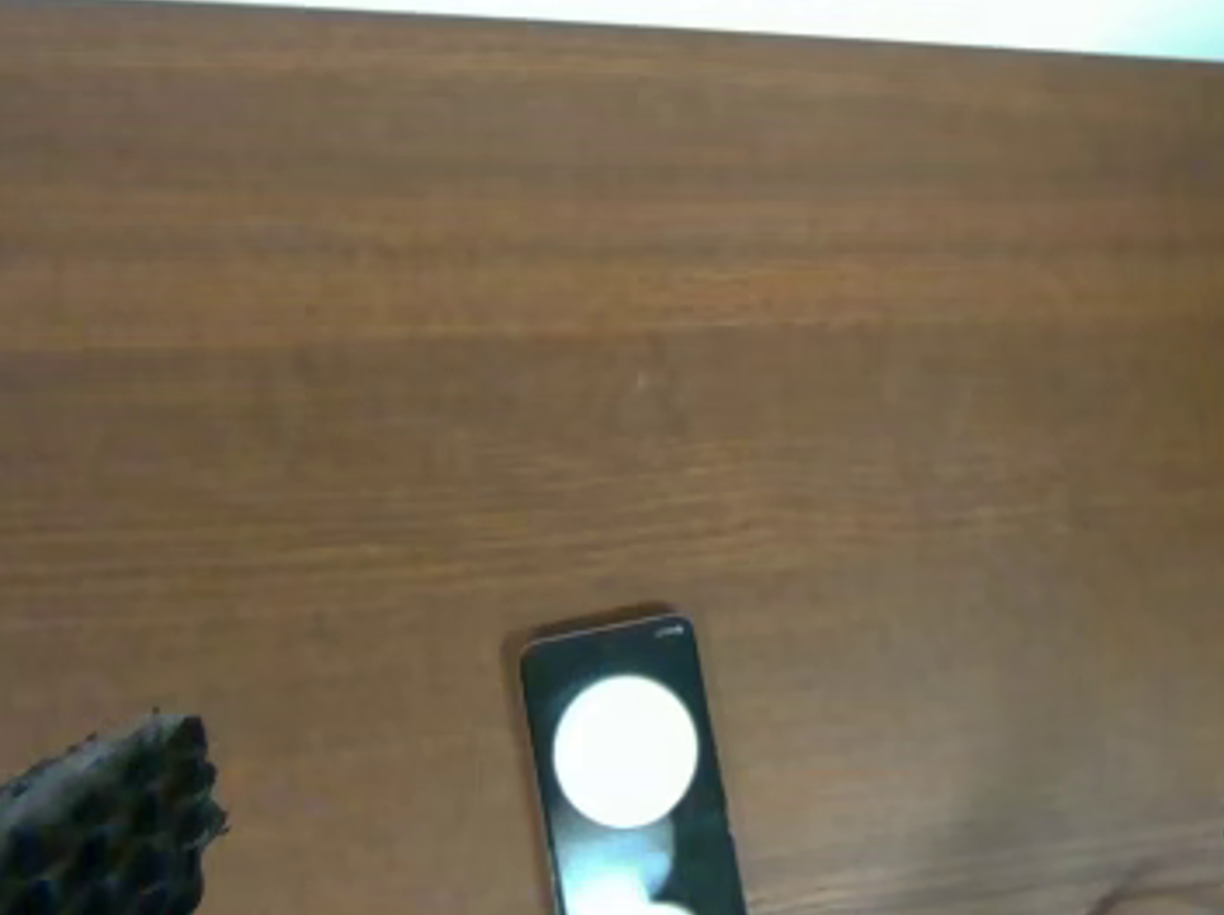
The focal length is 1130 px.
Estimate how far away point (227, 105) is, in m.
0.455
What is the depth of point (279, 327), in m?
0.440
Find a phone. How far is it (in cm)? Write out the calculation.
Position in the image: (653, 913)
Edges: (547, 843), (725, 812)
Apparent span = sqrt((725 - 547)^2 + (843 - 812)^2) = 181 px
Real span ≈ 6.9 cm
Distance from the camera = focal length * real span / apparent span = 1130 * 6.9 / 181 = 43.1 cm
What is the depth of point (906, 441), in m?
0.512
